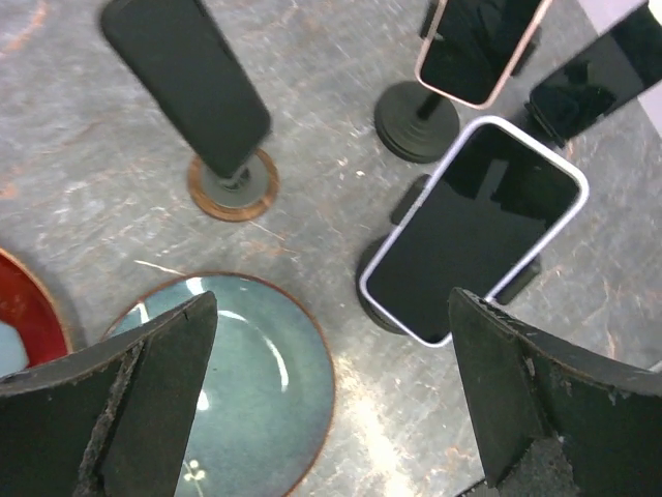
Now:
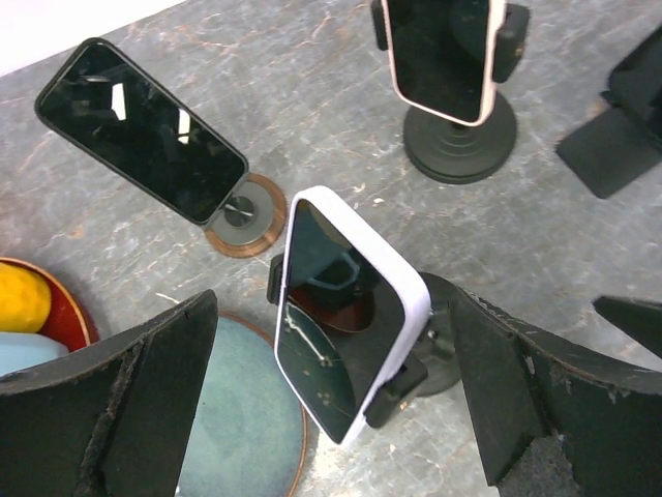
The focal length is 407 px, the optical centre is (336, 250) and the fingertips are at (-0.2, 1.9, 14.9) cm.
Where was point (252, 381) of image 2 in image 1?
[268, 339]
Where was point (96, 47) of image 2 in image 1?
out of view
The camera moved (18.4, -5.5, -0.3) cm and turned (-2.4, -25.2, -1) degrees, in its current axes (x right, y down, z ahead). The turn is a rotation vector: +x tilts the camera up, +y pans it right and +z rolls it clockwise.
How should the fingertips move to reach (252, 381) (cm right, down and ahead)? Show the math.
Match in image 1: (268, 339)
Lens distortion: small
With the camera's turn undone = (268, 339) rotated by (2.4, 25.2, 1) degrees = (449, 323)
Disparity in x = 449 − 252 = 197 px
Pixels from centre = 449 − 336 = 113 px
Depth = (focal length × move right − pixels from centre × move ahead) ÷ disparity = (407 × 18.4 − 113 × (-0.3)) ÷ 197 = (7488.8 − (-33.9)) ÷ 197 = 7522.7 ÷ 197 = 38.2 cm
Right of the camera = (x − centre x) × depth ÷ focal length = (252 − 336) × 38.2 ÷ 407 = -7.9 cm
Down from the camera = (y − centre y) × depth ÷ focal length = (381 − 250) × 38.2 ÷ 407 = 12.3 cm
From the fingertips = (right, down, depth) − fingertips = (-7.9, 12.3, 38.2) − (-0.2, 1.9, 14.9) = (-7.7, 10.4, 23.3) cm
If I closed now, would that point be between the fingertips? no
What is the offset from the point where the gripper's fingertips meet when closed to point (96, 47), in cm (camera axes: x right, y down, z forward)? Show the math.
Match in image 1: out of view, so can't triangulate
Depth ≈ 28.1 cm
Right of the camera ≈ -16.8 cm
Down from the camera ≈ -14.2 cm
From the fingertips = (right, down, depth) − fingertips = (-16.8, -14.2, 28.1) − (-0.2, 1.9, 14.9) = (-16.6, -16.1, 13.2) cm
If I closed now, would that point be between the fingertips? no
